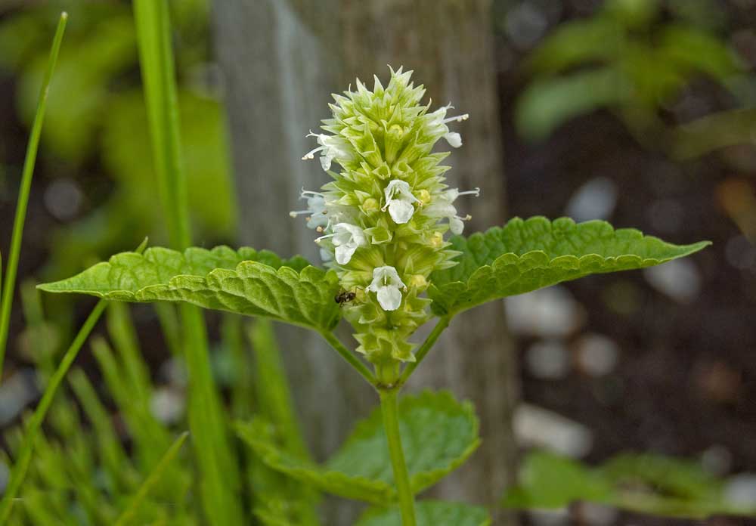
Where along the depth axis is the green leaf @ column 216, row 283, counting from the camera, in centimetres? A rough figure will do.
16

Where along the depth axis is the green flower head, counting from the camera, in centimetres? A rough figure will do.
16

Measure longest side of the green flower head. Report lengths in centimetres. A rough figure will do.
4

Determine whether the green flower head is wider than 4 cm. (yes/no)
No.

Between the green flower head @ column 384, row 208 and the green leaf @ column 216, row 283, how far is it, in centimetres? A rough figure will do.
2

